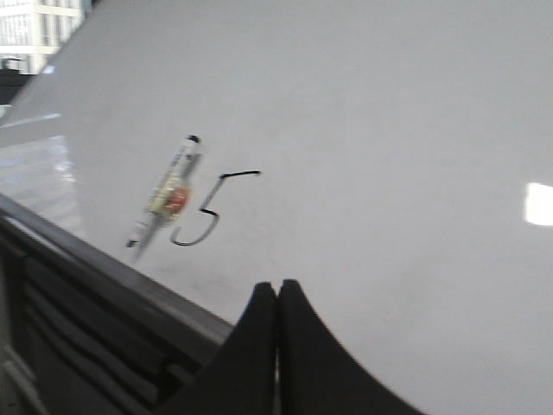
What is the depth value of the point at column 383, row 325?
I'd say 11.2 inches.

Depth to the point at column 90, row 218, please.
Depth: 20.4 inches.

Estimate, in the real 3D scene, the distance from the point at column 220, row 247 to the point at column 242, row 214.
Looks like 1.4 inches.

